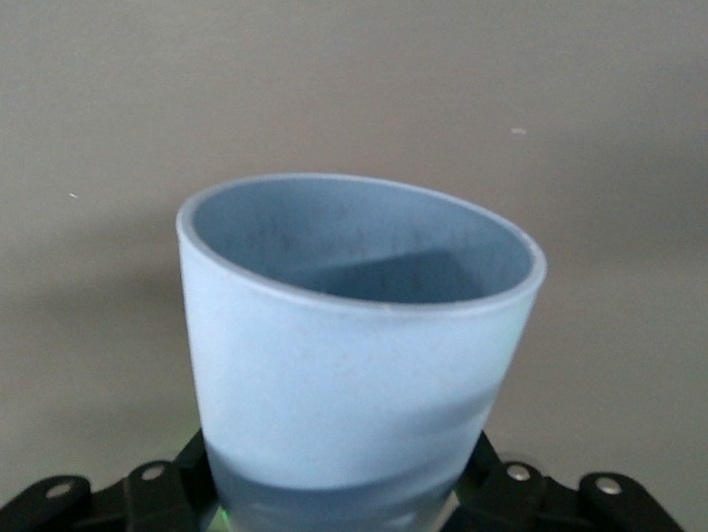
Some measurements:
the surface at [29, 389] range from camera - 63.0 centimetres.
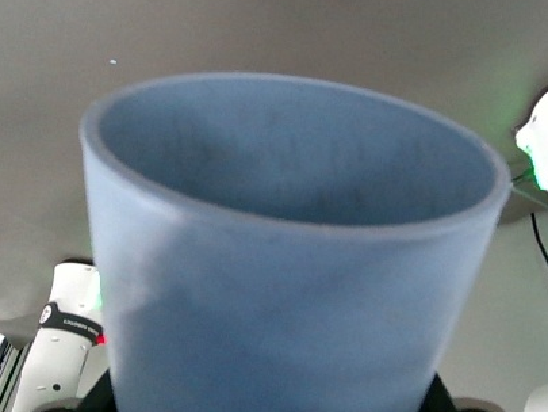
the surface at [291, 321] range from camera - 7.9 centimetres.
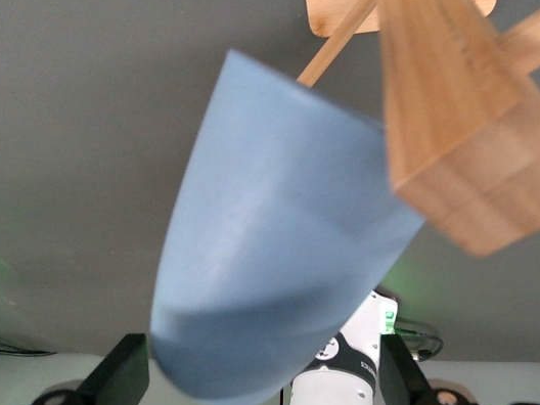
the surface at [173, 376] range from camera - 13.0 centimetres.
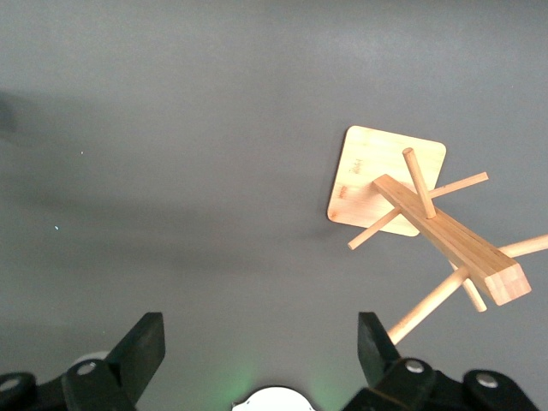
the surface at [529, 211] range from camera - 54.7 centimetres.
